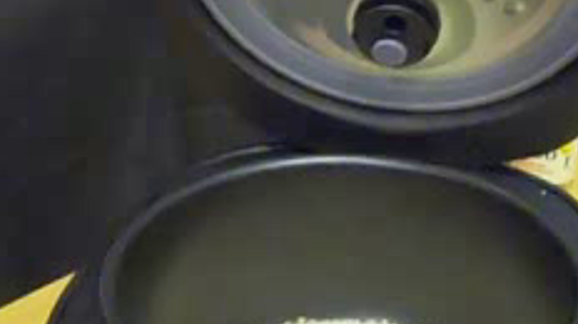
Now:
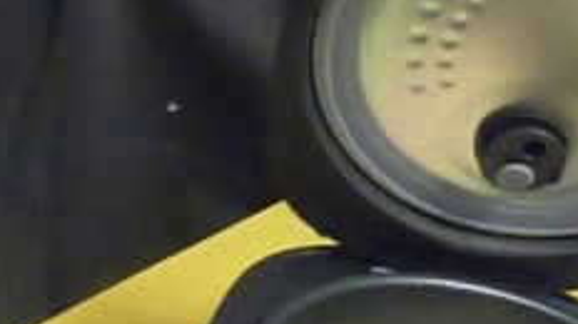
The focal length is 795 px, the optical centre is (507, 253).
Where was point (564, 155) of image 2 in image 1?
[432, 28]
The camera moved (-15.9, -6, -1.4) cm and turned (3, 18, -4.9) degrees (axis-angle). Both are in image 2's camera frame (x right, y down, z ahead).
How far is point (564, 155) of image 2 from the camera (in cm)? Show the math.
Match in image 1: (432, 28)
Lens distortion: too large to triangulate
Depth ≈ 34.7 cm
